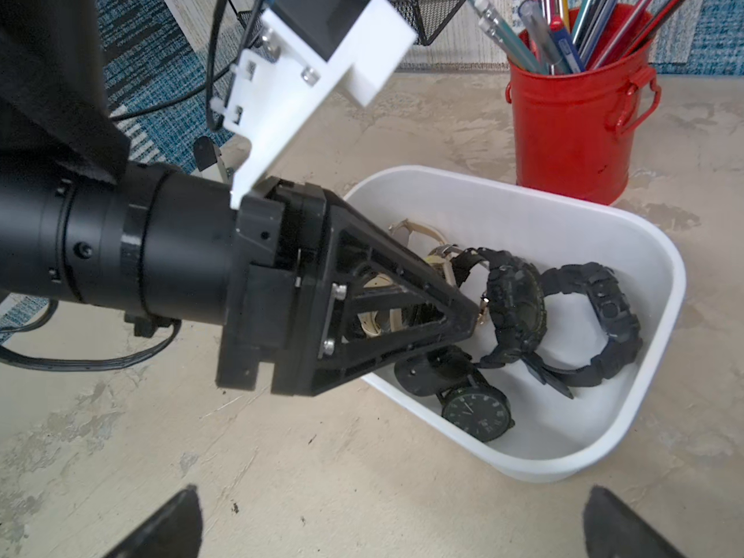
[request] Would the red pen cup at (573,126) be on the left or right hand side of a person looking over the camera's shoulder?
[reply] right
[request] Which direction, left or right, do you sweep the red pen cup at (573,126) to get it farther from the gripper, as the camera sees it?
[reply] right
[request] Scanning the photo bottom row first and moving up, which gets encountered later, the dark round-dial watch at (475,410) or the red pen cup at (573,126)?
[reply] the red pen cup
